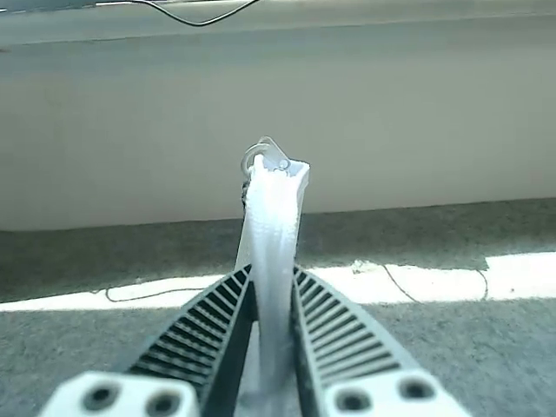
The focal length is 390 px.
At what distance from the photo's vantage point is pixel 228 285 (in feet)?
0.396

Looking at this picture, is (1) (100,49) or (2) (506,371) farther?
(1) (100,49)

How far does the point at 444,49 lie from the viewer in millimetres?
449

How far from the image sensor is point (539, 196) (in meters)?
0.557

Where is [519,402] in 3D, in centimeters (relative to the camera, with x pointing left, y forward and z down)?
(-18.0, 29.1, 14.5)

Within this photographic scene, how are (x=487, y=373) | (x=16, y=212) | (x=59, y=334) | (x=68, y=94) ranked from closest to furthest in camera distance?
(x=487, y=373) → (x=59, y=334) → (x=68, y=94) → (x=16, y=212)

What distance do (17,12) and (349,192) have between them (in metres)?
0.415

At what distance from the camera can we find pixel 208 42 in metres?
0.415

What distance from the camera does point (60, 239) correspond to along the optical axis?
1.755 ft

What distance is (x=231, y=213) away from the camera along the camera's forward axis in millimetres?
542

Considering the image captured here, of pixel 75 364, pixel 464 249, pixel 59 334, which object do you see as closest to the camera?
pixel 75 364

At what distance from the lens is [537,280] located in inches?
16.10

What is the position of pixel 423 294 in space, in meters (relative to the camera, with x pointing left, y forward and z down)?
(-0.148, 0.400, 0.089)

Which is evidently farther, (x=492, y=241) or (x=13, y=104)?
(x=492, y=241)

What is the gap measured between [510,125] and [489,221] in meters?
0.125

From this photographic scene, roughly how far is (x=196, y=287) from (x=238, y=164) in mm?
165

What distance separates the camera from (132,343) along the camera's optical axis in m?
0.367

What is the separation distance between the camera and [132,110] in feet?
1.471

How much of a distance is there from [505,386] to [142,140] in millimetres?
437

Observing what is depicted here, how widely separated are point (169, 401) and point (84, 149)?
1.516 ft

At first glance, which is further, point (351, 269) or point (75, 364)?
point (351, 269)

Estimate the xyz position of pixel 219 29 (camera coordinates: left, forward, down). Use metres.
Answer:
(0.058, 0.389, -0.175)

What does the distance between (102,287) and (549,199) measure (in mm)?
597
